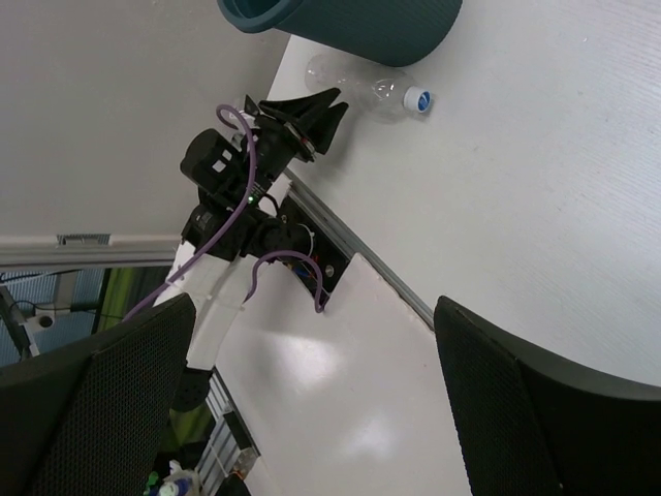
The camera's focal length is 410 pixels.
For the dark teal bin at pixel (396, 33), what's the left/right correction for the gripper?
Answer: I'd say 8.0 centimetres right.
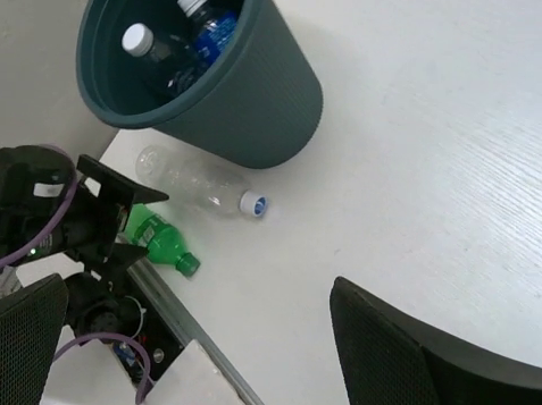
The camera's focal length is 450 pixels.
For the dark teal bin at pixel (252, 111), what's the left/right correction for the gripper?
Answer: I'd say 4.2 centimetres right.
